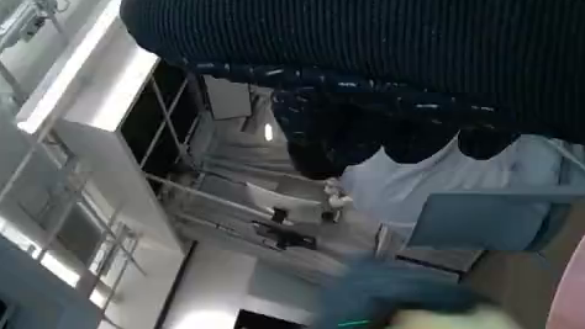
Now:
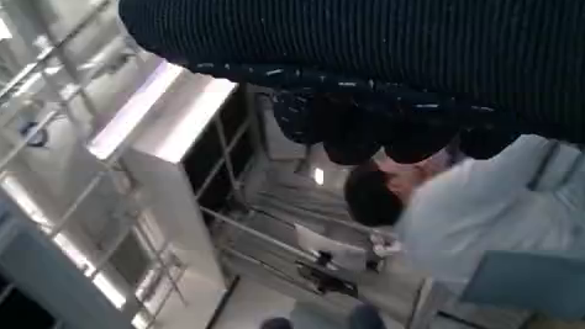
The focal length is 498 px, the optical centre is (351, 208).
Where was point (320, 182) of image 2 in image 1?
[269, 139]
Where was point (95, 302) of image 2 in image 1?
[47, 282]
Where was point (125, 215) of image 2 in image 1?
[65, 190]
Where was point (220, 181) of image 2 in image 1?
[163, 146]
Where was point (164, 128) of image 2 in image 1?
[96, 95]
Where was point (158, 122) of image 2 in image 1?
[88, 89]
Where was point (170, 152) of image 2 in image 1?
[106, 120]
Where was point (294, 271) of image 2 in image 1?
[251, 230]
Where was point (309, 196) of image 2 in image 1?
[258, 154]
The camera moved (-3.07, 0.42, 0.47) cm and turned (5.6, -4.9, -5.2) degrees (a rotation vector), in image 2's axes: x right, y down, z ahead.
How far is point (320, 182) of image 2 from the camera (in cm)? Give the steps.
Match in image 1: (269, 139)
Lens distortion: small
Corrected for the turn = (269, 139) rotated by (-5.6, 4.9, 5.2) degrees = (317, 183)
Parallax in x = 317 − 320 = -3 px, too small to triangulate
Depth ≈ 495.6 cm
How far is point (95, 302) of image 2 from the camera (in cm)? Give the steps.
Match in image 1: (47, 282)
Lens distortion: small
Corrected for the turn = (47, 282) rotated by (-5.6, 4.9, 5.2) degrees = (91, 302)
Parallax in x = 91 − 95 = -4 px, too small to triangulate
Depth ≈ 291.6 cm
